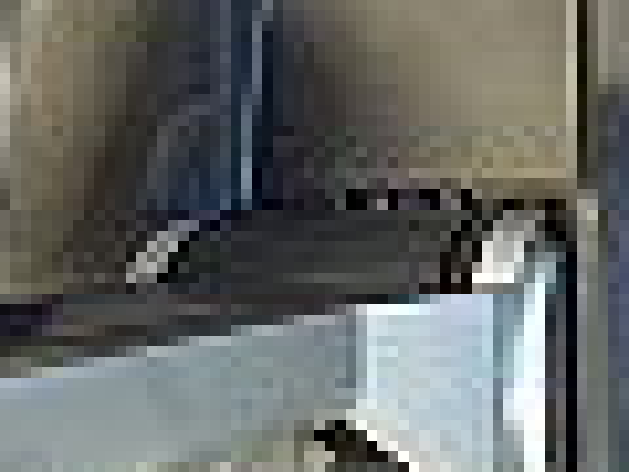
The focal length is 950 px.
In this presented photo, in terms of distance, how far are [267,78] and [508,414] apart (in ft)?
0.813

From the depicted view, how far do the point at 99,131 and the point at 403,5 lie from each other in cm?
17.6

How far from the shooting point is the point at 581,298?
352mm

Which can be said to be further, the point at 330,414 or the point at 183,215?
the point at 183,215

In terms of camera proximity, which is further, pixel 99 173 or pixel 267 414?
pixel 99 173

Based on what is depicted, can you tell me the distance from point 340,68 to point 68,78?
0.152 meters

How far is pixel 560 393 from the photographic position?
1.145ft

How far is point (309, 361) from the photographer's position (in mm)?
270

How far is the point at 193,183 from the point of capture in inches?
19.03

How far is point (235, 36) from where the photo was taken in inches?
19.60

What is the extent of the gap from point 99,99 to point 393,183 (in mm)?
168

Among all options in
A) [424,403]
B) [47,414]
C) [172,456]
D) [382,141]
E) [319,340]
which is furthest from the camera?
[382,141]

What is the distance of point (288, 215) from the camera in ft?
1.350

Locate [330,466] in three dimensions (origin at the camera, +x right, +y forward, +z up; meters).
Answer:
(0.006, 0.311, -0.074)

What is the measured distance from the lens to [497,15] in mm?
446

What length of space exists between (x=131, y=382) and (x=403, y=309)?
105mm

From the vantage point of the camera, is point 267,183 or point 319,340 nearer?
point 319,340

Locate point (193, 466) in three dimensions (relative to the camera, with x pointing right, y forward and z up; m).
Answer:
(-0.028, 0.239, -0.056)

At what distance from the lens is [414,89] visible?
469 mm

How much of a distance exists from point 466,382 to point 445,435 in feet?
0.064

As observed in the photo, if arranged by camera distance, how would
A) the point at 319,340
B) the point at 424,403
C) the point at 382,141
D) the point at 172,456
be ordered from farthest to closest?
the point at 382,141, the point at 424,403, the point at 319,340, the point at 172,456

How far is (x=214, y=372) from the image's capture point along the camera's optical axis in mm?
243

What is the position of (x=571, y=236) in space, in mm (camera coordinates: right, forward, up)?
(99, 355, 0)
